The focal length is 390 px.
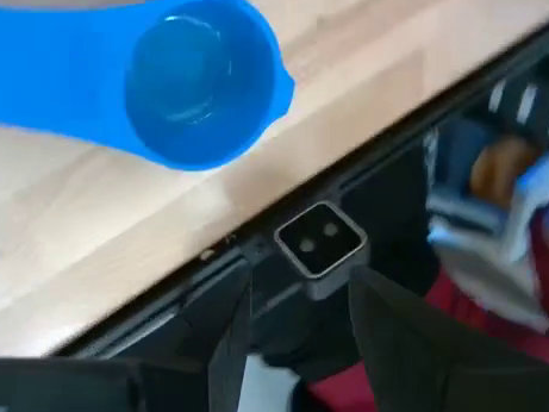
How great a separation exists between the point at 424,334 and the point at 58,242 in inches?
6.69

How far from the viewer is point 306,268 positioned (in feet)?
0.78

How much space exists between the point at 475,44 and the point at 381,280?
27.5 centimetres

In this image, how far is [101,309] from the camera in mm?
217

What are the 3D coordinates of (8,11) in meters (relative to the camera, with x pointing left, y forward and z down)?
(0.072, 0.101, -0.052)

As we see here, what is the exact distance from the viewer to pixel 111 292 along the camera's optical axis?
215 mm

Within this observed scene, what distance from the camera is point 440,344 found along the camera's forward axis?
0.206ft

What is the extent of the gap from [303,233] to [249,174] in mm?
52

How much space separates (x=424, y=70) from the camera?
276mm

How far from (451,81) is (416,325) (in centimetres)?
28.4

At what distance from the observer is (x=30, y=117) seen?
0.12 meters

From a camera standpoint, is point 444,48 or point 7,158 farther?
point 444,48

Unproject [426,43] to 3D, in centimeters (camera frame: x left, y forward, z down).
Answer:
(-10.2, 26.1, -10.9)

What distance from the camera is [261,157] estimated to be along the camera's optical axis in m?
0.23

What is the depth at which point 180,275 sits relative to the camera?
0.787 feet

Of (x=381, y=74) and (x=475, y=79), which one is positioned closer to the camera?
(x=381, y=74)

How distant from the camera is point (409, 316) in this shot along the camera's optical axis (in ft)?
0.24

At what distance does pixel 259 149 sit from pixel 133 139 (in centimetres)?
9.7

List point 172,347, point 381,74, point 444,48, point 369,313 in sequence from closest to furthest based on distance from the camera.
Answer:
point 172,347 < point 369,313 < point 381,74 < point 444,48

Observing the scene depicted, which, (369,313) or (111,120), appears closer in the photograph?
(369,313)

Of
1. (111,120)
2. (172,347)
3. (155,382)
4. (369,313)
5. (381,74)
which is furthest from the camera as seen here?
(381,74)

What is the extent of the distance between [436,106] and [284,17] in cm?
16.1

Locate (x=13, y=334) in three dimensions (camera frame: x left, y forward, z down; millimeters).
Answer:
(133, 190, 65)
